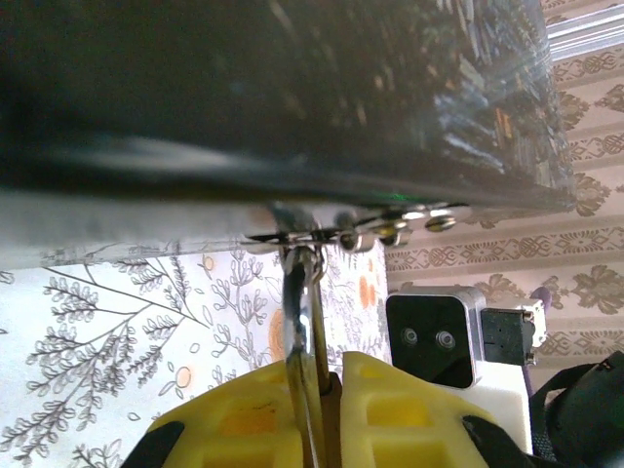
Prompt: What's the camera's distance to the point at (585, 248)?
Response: 21.4 inches

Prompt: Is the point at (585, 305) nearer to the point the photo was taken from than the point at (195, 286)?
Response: no

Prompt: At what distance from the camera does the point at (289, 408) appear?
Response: 2.7 inches

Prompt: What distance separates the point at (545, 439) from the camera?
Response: 8.0 inches

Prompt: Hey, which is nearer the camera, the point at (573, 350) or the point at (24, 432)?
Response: the point at (24, 432)

